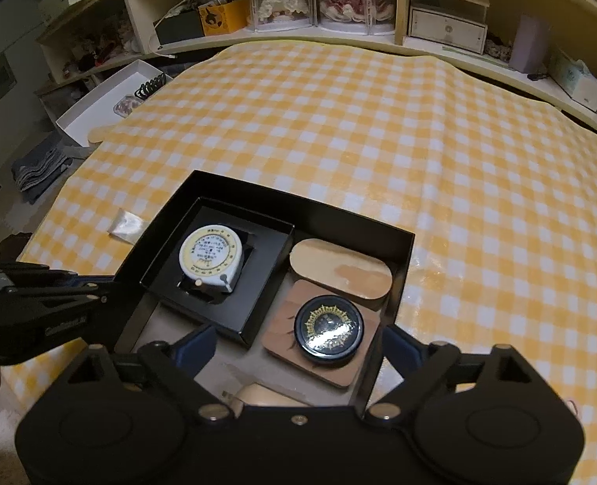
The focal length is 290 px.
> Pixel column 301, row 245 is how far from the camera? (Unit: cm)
25.3 centimeters from the camera.
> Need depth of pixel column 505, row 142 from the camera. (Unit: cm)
The depth is 33.2 centimeters.
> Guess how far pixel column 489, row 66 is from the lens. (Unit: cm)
Maybe 41.2 centimeters.
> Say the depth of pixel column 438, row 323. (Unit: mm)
It's about 229 millimeters away.
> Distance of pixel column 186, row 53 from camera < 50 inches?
Yes
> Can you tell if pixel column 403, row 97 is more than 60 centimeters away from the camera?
No
